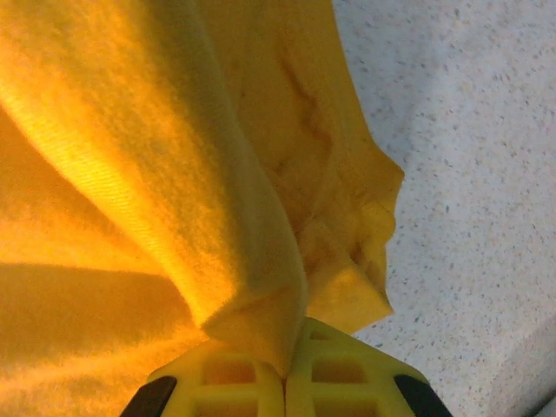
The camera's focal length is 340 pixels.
Work out which of point (307, 59) and point (539, 213) is closer to the camera. Tell me briefly.
point (307, 59)
Compute the depth of point (519, 126) in camera coordinates. Tell me briefly.
0.230m from the camera.
Work out how far point (427, 307) is from the camera's viewpoint. Tell me briefly.
0.215m, roughly.
Estimate how far from the lens point (460, 199) is. Tell me briefly.
Close to 0.212m.
what is distance between point (471, 162) and point (519, 126)
Answer in a sentence.
It comes to 0.055m.
